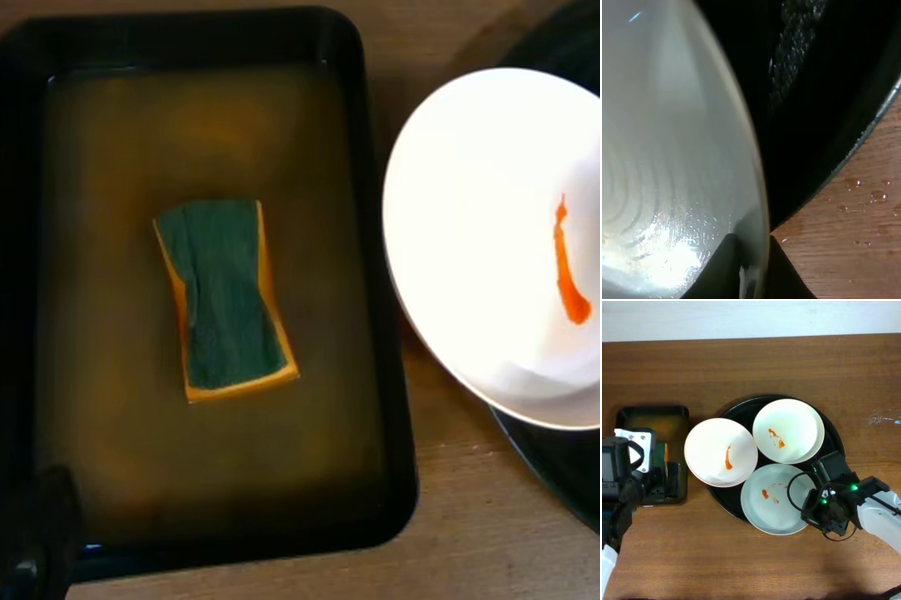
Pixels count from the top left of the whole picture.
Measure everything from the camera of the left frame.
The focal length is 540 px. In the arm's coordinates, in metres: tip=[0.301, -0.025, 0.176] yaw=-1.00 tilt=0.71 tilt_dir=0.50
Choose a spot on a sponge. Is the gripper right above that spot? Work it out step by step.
Sponge: at (224, 297)
Where the gripper would land: (325, 458)
Error right in the image: about -0.051 m
Error up in the image: about 0.076 m
Image right, in the arm's axes = (cos(yaw), sin(yaw)) = (cos(-1.00), sin(-1.00)) = (0.540, -0.841)
Image up, in the arm's axes = (-sin(yaw), cos(yaw)) = (0.841, 0.540)
Move = error right * image right + error up * image up = -0.051 * (0.540, -0.841) + 0.076 * (0.841, 0.540) = (0.036, 0.084) m
New position = tip + move = (0.301, -0.025) + (0.036, 0.084) = (0.337, 0.059) m
Distance to move = sqrt(0.036^2 + 0.084^2) = 0.091 m
Lined up (within 0.02 m)? 0.091 >= 0.02, so no
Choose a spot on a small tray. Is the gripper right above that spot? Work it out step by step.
Small tray: at (9, 251)
Where the gripper would land: (325, 458)
Error right in the image: about -0.159 m
Error up in the image: about 0.099 m
Image right, in the arm's axes = (cos(yaw), sin(yaw)) = (cos(-1.00), sin(-1.00)) = (0.540, -0.841)
Image up, in the arm's axes = (-sin(yaw), cos(yaw)) = (0.841, 0.540)
Move = error right * image right + error up * image up = -0.159 * (0.540, -0.841) + 0.099 * (0.841, 0.540) = (-0.003, 0.187) m
New position = tip + move = (0.301, -0.025) + (-0.003, 0.187) = (0.298, 0.162) m
Distance to move = sqrt((-0.003)^2 + 0.187^2) = 0.187 m
Lined up (within 0.02 m)? 0.187 >= 0.02, so no
